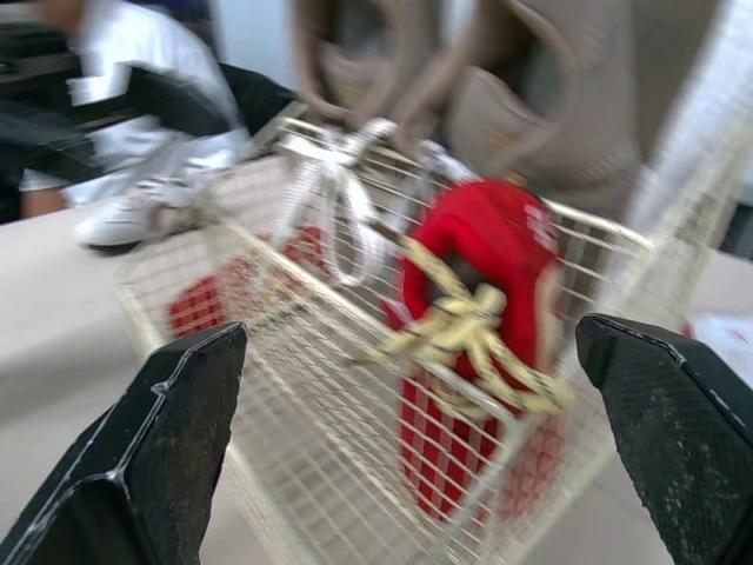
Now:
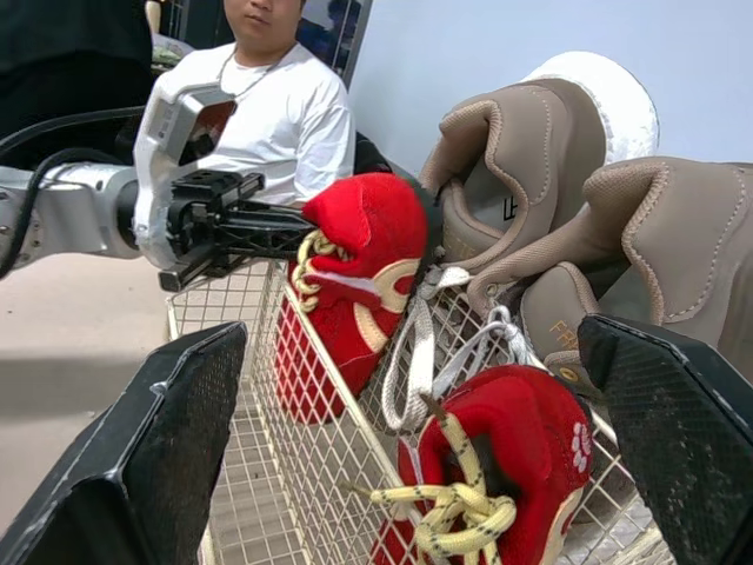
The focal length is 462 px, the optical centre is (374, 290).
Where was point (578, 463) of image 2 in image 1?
[549, 246]
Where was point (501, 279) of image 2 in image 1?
[421, 116]
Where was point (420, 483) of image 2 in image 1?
[411, 323]
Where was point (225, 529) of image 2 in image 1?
[266, 464]
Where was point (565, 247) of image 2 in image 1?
[469, 55]
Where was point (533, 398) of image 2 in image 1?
[486, 198]
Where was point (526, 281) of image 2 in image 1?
[447, 111]
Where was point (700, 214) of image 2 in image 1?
out of view
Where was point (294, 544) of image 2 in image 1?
[335, 451]
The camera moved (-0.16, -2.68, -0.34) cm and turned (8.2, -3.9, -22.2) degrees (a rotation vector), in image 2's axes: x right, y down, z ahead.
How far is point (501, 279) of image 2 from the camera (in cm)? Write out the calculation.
Same point in image 1: (421, 116)
Lens distortion: small
Corrected for the turn = (421, 116) rotated by (-8.2, 3.9, 22.2) degrees = (498, 220)
Shift in y = 220 - 279 = -59 px
Pixels from centre = 220 - 290 = -70 px
Depth = (focal length · move down - pixels from centre · move ahead) / shift = (462 · (-2.68) - (-70) · (-0.34)) / (-59) = (-1238.16 - 23.8) / (-59) = -1261.96 / (-59) = 21.4 cm
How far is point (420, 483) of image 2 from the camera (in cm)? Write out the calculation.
Same point in image 1: (411, 323)
Lens distortion: small
Corrected for the turn = (411, 323) rotated by (-8.2, 3.9, 22.2) degrees = (415, 408)
Shift in y = 408 - 483 = -75 px
Pixels from centre = 408 - 290 = 118 px
Depth = (focal length · move down - pixels from centre · move ahead) / shift = (462 · (-2.68) - 118 · (-0.34)) / (-75) = (-1238.16 - (-40.12)) / (-75) = -1198.04 / (-75) = 16.0 cm
